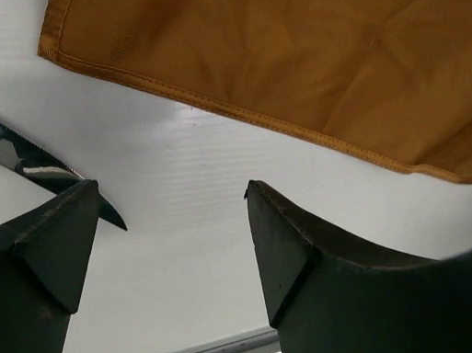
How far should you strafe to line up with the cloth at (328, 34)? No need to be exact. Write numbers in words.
Right three inches
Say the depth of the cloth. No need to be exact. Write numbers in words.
Eight inches
